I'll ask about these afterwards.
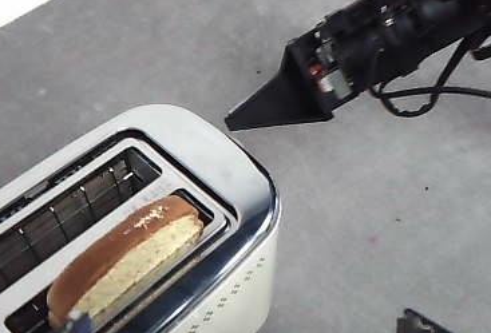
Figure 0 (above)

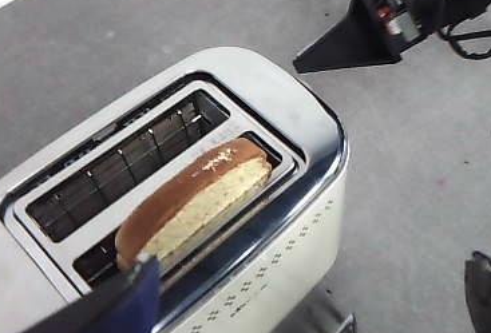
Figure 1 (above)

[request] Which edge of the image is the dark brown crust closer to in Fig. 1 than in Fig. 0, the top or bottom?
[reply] Top.
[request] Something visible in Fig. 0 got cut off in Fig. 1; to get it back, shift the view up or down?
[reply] Up.
